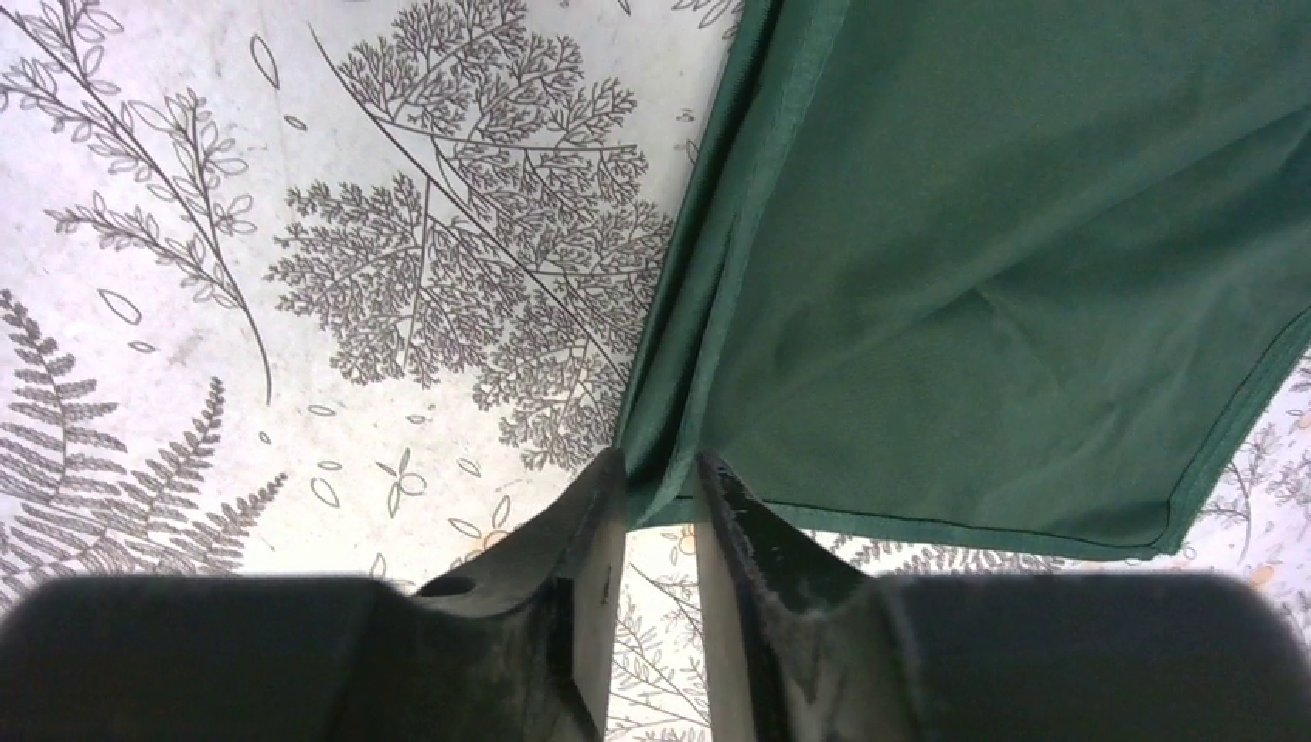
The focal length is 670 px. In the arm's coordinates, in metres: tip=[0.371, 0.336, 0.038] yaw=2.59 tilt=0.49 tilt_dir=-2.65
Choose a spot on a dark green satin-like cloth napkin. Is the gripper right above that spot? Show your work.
Dark green satin-like cloth napkin: pixel (976, 339)
Spot straight below the gripper: (634, 408)
Error right in the image ≈ 0.101 m
Error up in the image ≈ 0.007 m
Image right, in the arm's axes = (cos(yaw), sin(yaw)) = (cos(2.59), sin(2.59)) = (-0.852, 0.524)
Image up, in the arm's axes = (-sin(yaw), cos(yaw)) = (-0.524, -0.852)
Move = error right · image right + error up · image up = 0.101 · (-0.852, 0.524) + 0.007 · (-0.524, -0.852) = (-0.090, 0.047) m
Target = tip + move = (0.371, 0.336) + (-0.090, 0.047) = (0.281, 0.383) m
Distance to move = √((-0.090)² + 0.047²) = 0.102 m
Lined up (within 0.02 m)? 0.102 ≥ 0.02, so no
